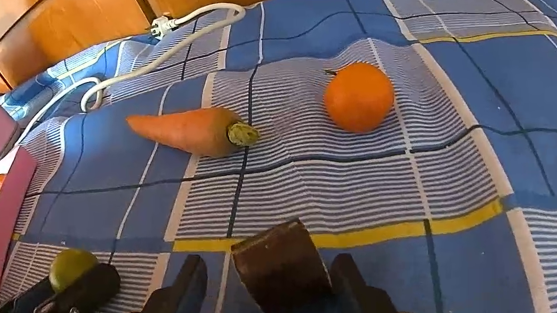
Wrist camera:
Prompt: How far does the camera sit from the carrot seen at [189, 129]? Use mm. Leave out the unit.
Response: 183

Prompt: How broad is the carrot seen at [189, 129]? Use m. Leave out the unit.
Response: 0.029

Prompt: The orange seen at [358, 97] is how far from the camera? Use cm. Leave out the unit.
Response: 14.8

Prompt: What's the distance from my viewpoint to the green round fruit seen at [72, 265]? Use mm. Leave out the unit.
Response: 139

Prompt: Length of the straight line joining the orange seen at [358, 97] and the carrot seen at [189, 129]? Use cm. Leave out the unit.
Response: 10.1

